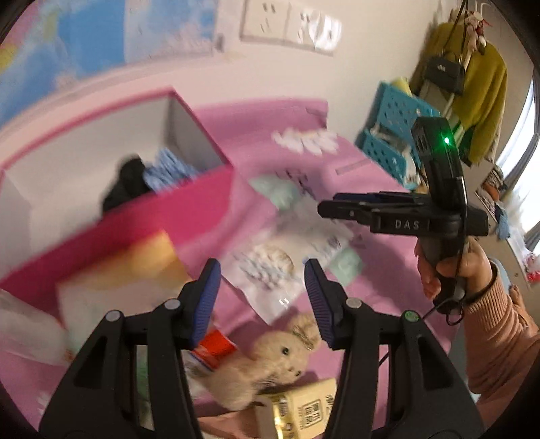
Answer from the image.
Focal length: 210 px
Pixel <357, 167> or pixel <254, 349>: which one is farther away from the camera?
1: pixel <357, 167>
2: pixel <254, 349>
Answer:
1: pixel <357, 167>
The beige plush toy @ <270, 361> or the open magenta box @ <189, 206>: which one is farther away from the camera?
1: the beige plush toy
2: the open magenta box
Answer:
2: the open magenta box
Pixel <230, 192> or pixel <358, 125>: which one is farther away from the camera?
1: pixel <230, 192>
2: pixel <358, 125>
Answer:
2: pixel <358, 125>
Pixel <436, 259> or pixel <142, 182>: which one is farther away from the camera?
1: pixel <436, 259>
2: pixel <142, 182>
Answer:
2: pixel <142, 182>
